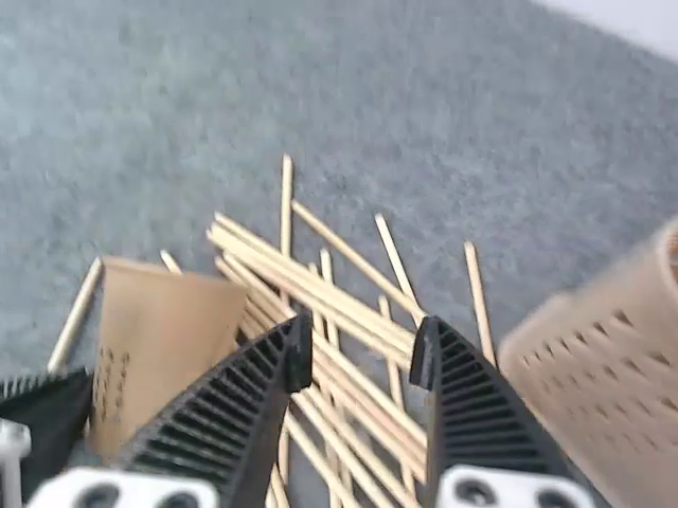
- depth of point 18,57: 383mm
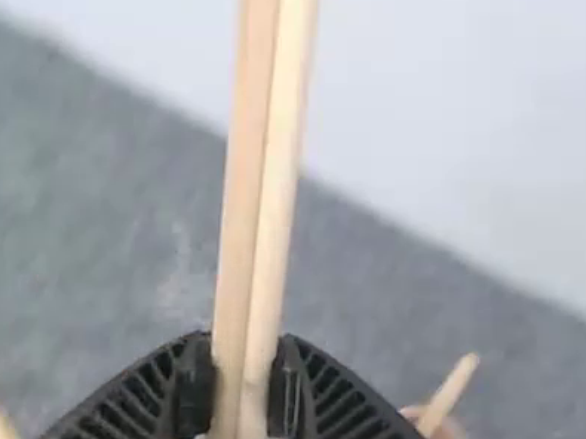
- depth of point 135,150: 444mm
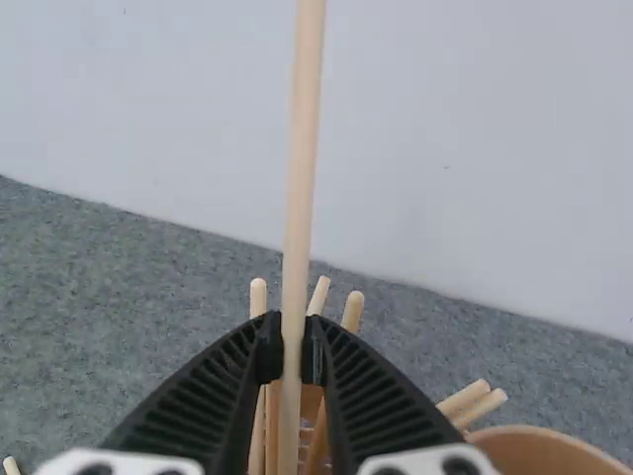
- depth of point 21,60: 344mm
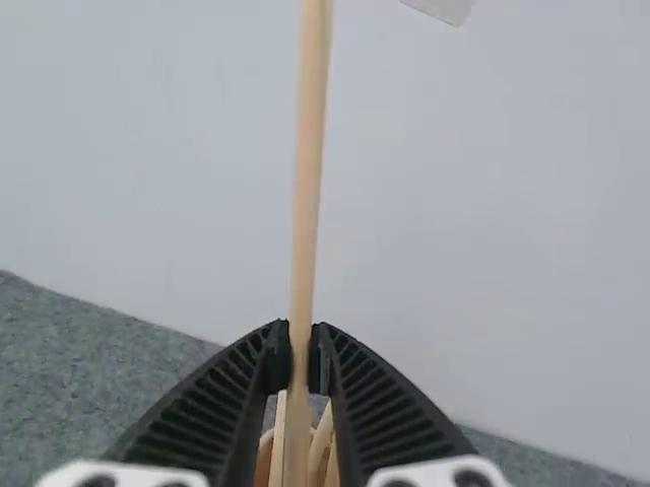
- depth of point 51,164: 396mm
